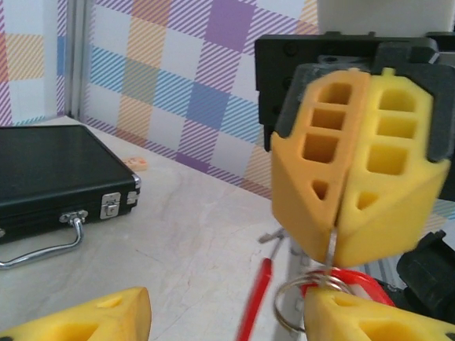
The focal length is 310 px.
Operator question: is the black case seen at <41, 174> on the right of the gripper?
No.

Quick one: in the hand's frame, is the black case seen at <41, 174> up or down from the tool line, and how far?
8.6cm down.

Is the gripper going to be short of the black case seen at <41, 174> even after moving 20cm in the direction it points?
Yes.

